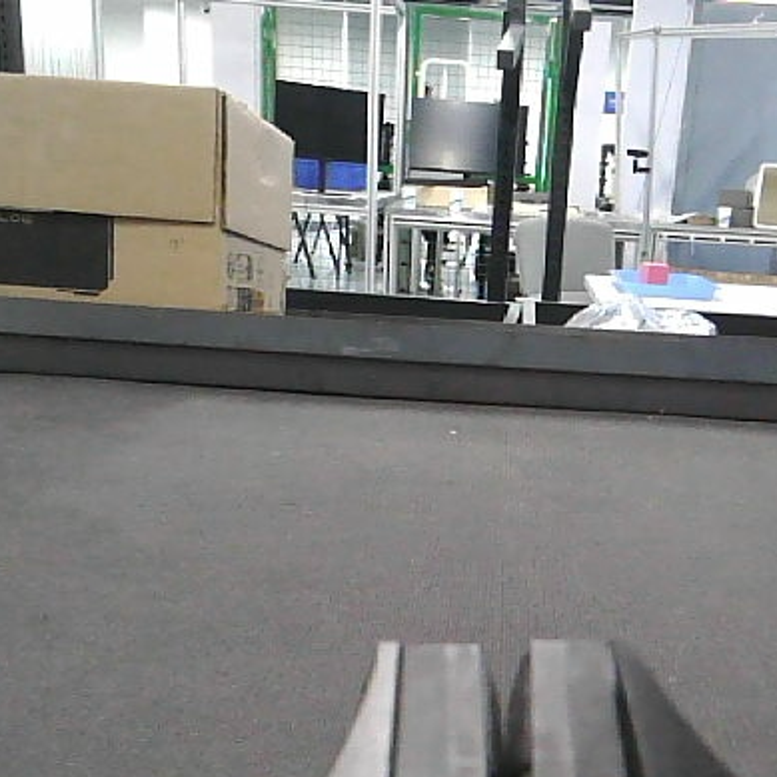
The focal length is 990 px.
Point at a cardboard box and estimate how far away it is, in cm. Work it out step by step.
Location: (52, 188)
Edges: (67, 299), (82, 80)
Span in the image = sqrt((82 - 67)^2 + (299 - 80)^2) = 220 px
Physical span ≈ 20.9 cm
Depth = focal length * physical span / span in the image = 990 * 20.9 / 220 = 94.0 cm
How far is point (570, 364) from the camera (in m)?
0.963
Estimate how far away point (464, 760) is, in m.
0.094
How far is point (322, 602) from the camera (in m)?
0.543
